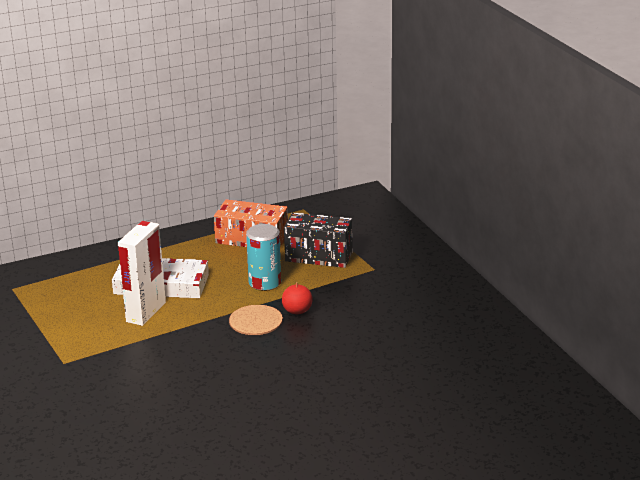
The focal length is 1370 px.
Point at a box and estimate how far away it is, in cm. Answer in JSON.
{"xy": [244, 217], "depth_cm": 287.6}
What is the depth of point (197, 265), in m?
2.771
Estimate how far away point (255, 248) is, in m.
2.698
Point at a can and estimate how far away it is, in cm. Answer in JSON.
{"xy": [263, 257], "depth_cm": 270.5}
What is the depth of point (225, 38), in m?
3.120
